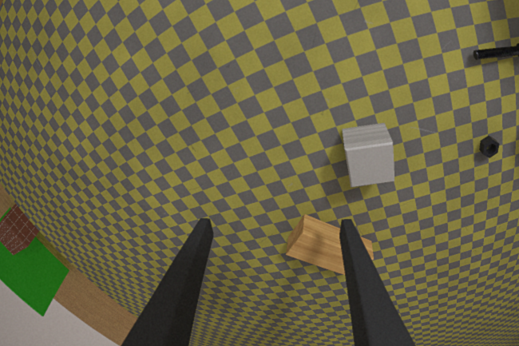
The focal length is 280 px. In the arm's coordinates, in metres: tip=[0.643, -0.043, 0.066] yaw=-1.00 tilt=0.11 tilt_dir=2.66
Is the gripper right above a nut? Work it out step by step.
Nut: pixel (492, 148)
Where the gripper would land: (284, 178)
Offset right in the image: about 0.145 m
Offset up in the image: about 0.041 m
Image right, in the arm's axes = (cos(yaw), sin(yaw)) = (cos(-1.00), sin(-1.00)) = (0.540, -0.841)
Image up, in the arm's axes = (-sin(yaw), cos(yaw)) = (0.841, 0.540)
Move = offset right * image right + offset up * image up = 0.145 * (0.540, -0.841) + 0.041 * (0.841, 0.540) = (0.113, -0.100) m
Target = tip + move = (0.643, -0.043) + (0.113, -0.100) = (0.756, -0.143) m
Length of the move = sqrt(0.113^2 + (-0.100)^2) = 0.151 m
Lined up (within 0.02 m)? 0.151 >= 0.02, so no
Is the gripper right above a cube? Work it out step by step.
Cube: pixel (369, 154)
Where the gripper would land: (284, 178)
Offset right in the image: about 0.050 m
Offset up in the image: about 0.039 m
Image right, in the arm's axes = (cos(yaw), sin(yaw)) = (cos(-1.00), sin(-1.00)) = (0.540, -0.841)
Image up, in the arm's axes = (-sin(yaw), cos(yaw)) = (0.841, 0.540)
Move = offset right * image right + offset up * image up = 0.050 * (0.540, -0.841) + 0.039 * (0.841, 0.540) = (0.060, -0.021) m
Target = tip + move = (0.643, -0.043) + (0.060, -0.021) = (0.703, -0.064) m
Length of the move = sqrt(0.060^2 + (-0.021)^2) = 0.064 m
Lined up (within 0.02 m)? 0.064 >= 0.02, so no
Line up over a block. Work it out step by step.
Block: pixel (318, 244)
Where the gripper would land: (284, 178)
Offset right in the image: about 0.028 m
Offset up in the image: about -0.044 m
Image right, in the arm's axes = (cos(yaw), sin(yaw)) = (cos(-1.00), sin(-1.00)) = (0.540, -0.841)
Image up, in the arm's axes = (-sin(yaw), cos(yaw)) = (0.841, 0.540)
Move = offset right * image right + offset up * image up = 0.028 * (0.540, -0.841) + (-0.044) * (0.841, 0.540) = (-0.022, -0.047) m
Target = tip + move = (0.643, -0.043) + (-0.022, -0.047) = (0.621, -0.090) m
Length of the move = sqrt((-0.022)^2 + (-0.047)^2) = 0.052 m
Lined up before the move (within 0.02 m)? 0.052 >= 0.02, so no
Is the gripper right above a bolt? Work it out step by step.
Bolt: pixel (503, 52)
Where the gripper would land: (284, 178)
Offset right in the image: about 0.127 m
Offset up in the image: about 0.107 m
Image right, in the arm's axes = (cos(yaw), sin(yaw)) = (cos(-1.00), sin(-1.00)) = (0.540, -0.841)
Image up, in the arm's axes = (-sin(yaw), cos(yaw)) = (0.841, 0.540)
Move = offset right * image right + offset up * image up = 0.127 * (0.540, -0.841) + 0.107 * (0.841, 0.540) = (0.159, -0.049) m
Target = tip + move = (0.643, -0.043) + (0.159, -0.049) = (0.802, -0.092) m
Length of the move = sqrt(0.159^2 + (-0.049)^2) = 0.166 m
Lined up (within 0.02 m)? 0.166 >= 0.02, so no
